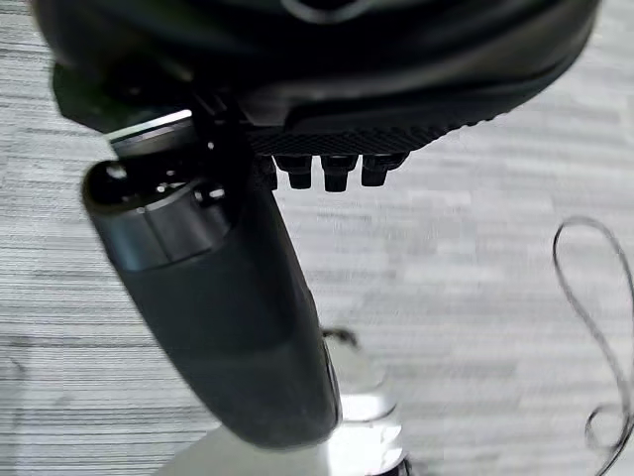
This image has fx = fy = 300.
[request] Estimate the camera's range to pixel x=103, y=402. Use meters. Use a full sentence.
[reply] The depth of pixel x=103, y=402 is 0.523 m.
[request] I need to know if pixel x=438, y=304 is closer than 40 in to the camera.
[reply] yes
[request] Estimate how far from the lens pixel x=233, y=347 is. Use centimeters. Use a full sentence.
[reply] The camera sees pixel x=233, y=347 at a depth of 6.8 cm.
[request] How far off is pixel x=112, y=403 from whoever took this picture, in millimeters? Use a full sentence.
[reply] From the lens, pixel x=112, y=403 is about 525 mm away.
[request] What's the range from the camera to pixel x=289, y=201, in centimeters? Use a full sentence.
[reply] In camera coordinates, pixel x=289, y=201 has a depth of 62.0 cm.
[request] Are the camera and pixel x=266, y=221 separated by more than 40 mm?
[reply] yes
